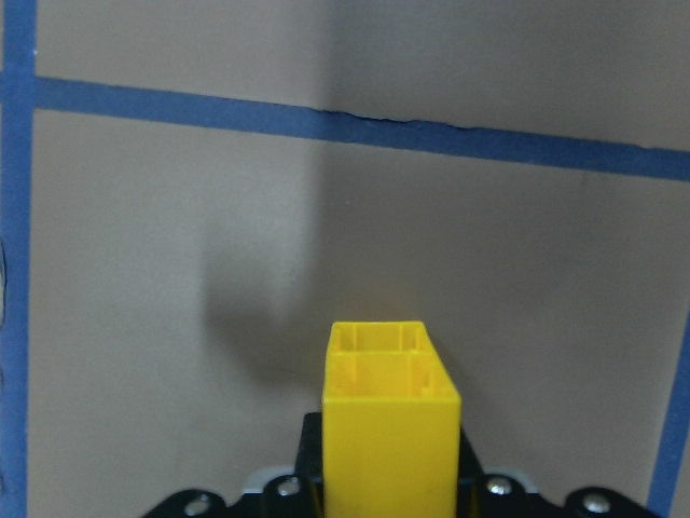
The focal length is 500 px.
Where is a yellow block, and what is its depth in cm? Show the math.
Position in the image: (391, 398)
Edge pixels: (323, 419), (459, 419)
Apparent size = 459 − 323 = 136 px
Physical size ≈ 3.3 cm
Distance = focal length × physical size / apparent size = 500 × 3.3 / 136 = 12.1 cm
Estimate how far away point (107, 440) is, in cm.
17.8
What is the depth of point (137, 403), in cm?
17.6
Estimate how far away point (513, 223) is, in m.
0.172
